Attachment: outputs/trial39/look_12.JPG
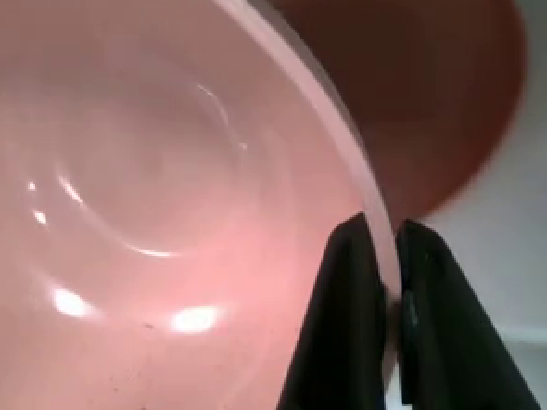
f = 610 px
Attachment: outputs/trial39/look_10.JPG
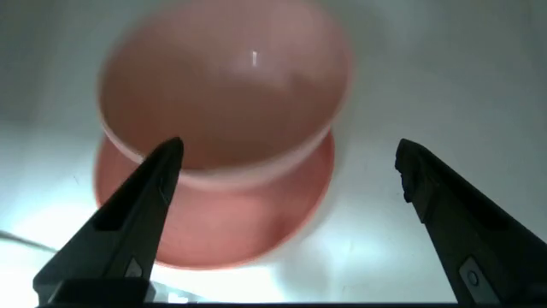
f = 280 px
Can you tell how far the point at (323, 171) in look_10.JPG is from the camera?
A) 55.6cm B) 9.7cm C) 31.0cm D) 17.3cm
D
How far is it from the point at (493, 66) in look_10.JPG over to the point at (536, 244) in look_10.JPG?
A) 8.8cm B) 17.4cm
B
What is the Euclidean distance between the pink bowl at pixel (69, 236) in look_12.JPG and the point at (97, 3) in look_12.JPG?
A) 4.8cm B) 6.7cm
B
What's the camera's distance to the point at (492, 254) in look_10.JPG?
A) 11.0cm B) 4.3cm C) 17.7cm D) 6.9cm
D
